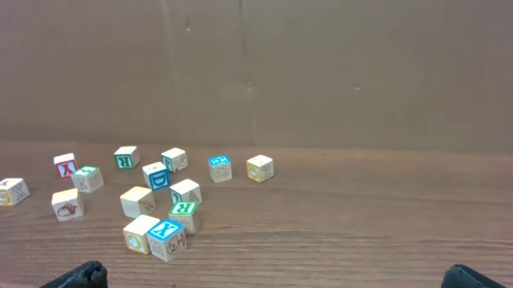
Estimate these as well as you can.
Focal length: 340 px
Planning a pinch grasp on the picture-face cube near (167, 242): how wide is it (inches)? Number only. 1.5
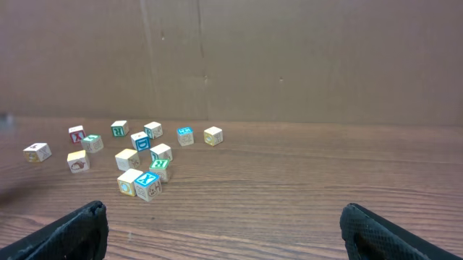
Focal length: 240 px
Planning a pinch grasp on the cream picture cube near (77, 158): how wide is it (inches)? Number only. 1.4
